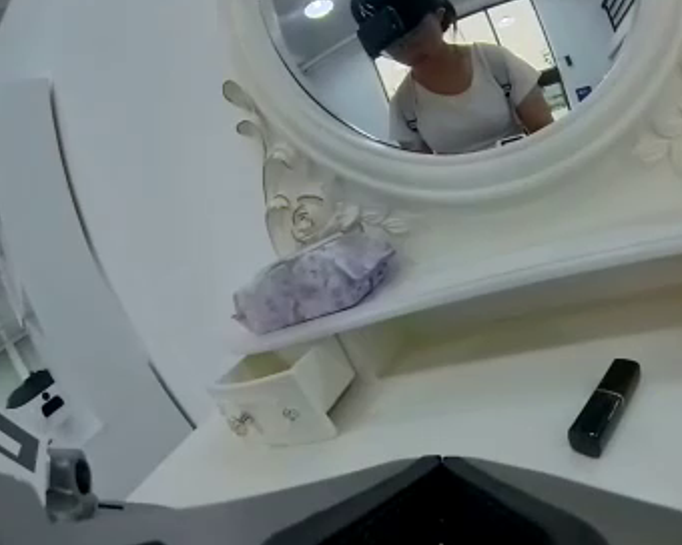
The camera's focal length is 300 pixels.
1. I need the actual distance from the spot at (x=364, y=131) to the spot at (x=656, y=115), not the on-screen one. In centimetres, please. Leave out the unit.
31.2
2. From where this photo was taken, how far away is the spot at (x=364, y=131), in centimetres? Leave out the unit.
35.5
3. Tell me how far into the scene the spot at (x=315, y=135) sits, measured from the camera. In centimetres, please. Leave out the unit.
35.2
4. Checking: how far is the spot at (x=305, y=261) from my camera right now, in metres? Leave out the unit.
0.294
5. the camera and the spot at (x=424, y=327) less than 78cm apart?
Yes
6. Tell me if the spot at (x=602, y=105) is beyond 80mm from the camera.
Yes
